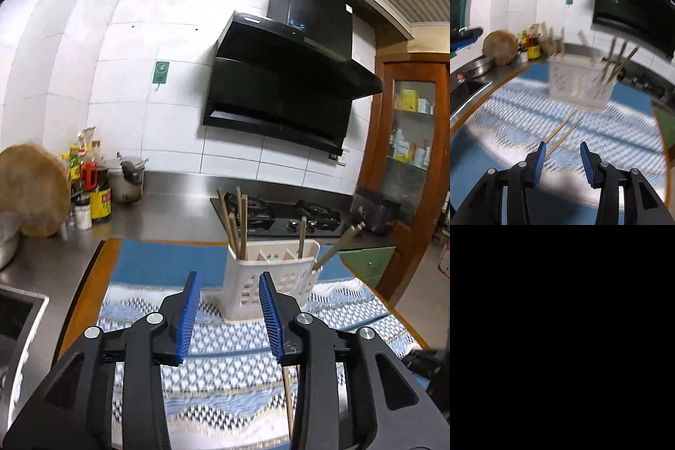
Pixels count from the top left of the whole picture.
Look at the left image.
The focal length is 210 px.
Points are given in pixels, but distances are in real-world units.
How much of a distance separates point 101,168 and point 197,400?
0.734 meters

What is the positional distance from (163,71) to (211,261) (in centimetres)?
95.9

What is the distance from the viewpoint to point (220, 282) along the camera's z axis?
481 millimetres

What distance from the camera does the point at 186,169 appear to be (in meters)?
1.102

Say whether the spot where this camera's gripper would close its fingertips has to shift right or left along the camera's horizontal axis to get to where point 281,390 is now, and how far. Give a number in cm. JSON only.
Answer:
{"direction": "right", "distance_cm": 8.3}

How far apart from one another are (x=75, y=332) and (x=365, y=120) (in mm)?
1862

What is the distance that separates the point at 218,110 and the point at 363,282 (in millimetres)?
973

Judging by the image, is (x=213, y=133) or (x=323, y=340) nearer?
(x=323, y=340)

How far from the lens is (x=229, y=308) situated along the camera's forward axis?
360 mm

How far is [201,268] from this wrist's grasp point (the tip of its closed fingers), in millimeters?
394

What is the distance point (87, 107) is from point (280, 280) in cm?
115.4

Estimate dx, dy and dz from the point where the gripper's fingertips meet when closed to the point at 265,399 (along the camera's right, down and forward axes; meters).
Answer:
(0.054, 0.222, 0.101)

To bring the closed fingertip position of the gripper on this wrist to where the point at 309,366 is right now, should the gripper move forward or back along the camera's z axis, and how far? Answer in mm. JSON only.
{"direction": "back", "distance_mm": 76}

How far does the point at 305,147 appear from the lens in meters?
1.191

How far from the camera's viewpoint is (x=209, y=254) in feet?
1.859

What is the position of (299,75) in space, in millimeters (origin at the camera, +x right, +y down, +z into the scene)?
(399, -810, 895)

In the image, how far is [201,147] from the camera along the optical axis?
1066mm

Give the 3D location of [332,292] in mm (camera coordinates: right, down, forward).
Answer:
(276, 175, 481)

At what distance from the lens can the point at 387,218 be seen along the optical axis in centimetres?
98.0

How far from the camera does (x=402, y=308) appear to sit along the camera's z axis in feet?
4.165

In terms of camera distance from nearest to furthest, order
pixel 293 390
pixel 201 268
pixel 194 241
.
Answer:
pixel 293 390 < pixel 201 268 < pixel 194 241

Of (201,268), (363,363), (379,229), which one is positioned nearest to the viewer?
(363,363)

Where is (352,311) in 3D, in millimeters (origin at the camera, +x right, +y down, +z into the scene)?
(301, 206, 411)

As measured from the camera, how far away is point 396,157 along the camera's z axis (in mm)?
1079

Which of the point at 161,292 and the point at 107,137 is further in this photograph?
the point at 107,137

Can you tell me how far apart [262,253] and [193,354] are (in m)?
0.218

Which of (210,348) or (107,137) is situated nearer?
(210,348)
